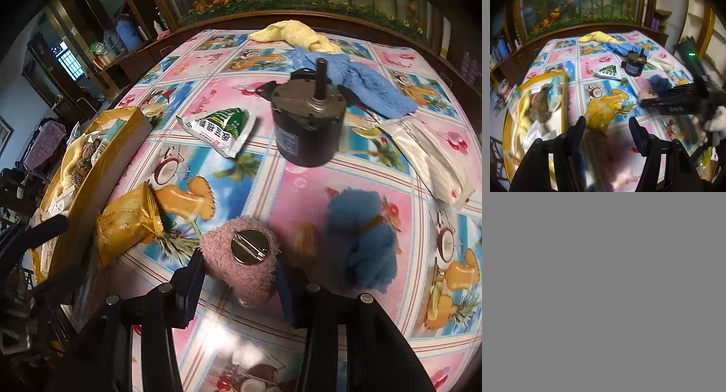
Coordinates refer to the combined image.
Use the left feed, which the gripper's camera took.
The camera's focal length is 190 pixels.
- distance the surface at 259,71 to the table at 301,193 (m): 0.216
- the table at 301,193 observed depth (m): 0.142
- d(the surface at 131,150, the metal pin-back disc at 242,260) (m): 0.204
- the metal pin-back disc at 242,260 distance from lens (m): 0.105
